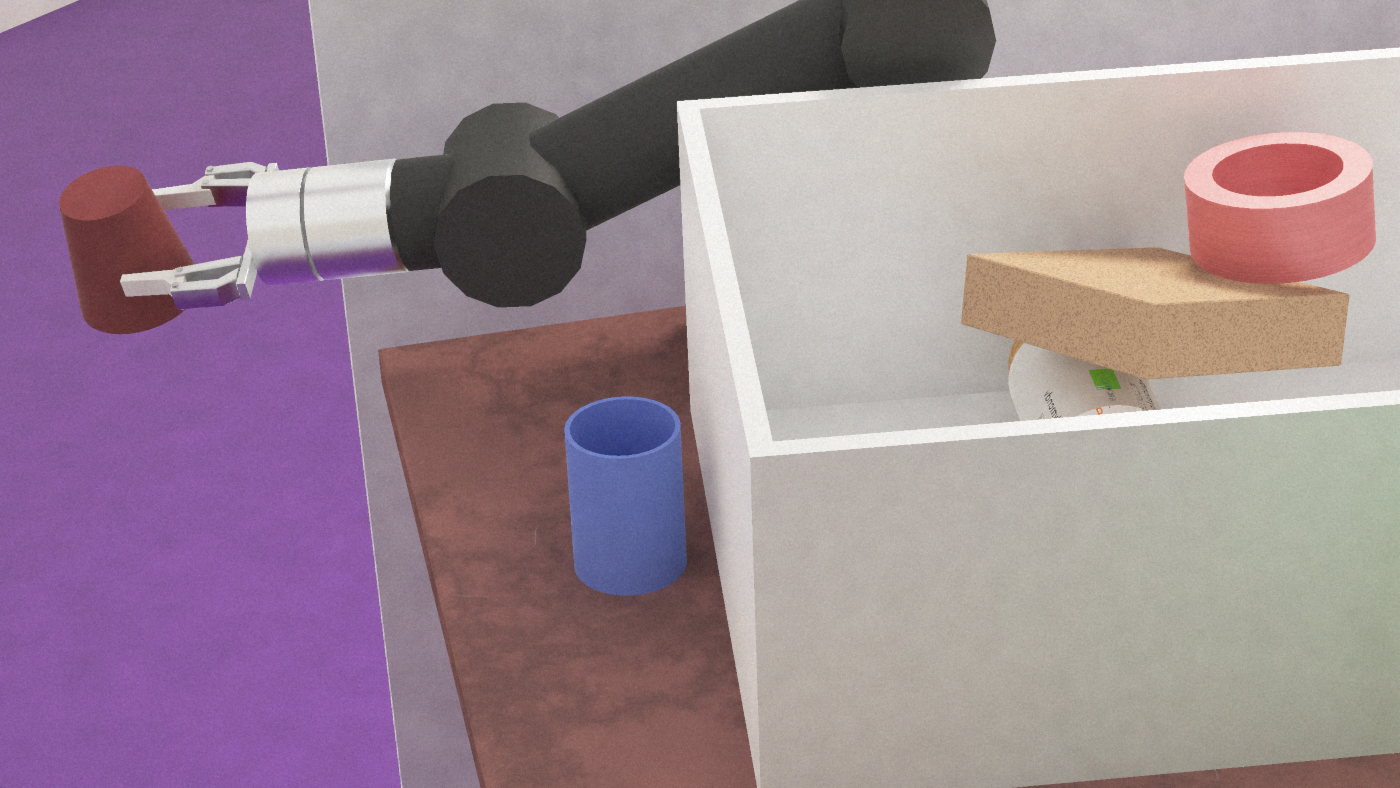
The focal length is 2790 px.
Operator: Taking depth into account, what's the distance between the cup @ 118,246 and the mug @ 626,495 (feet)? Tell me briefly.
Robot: 1.3 ft
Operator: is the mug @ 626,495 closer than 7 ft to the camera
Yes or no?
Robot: yes
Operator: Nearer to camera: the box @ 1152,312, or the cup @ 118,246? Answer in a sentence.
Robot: The box is nearer.
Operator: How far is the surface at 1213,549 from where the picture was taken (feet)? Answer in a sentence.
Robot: The depth is 4.6 ft.
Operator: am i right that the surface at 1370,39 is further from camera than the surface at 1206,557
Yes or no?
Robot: yes
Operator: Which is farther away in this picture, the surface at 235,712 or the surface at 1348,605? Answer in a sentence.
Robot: I think the surface at 235,712.
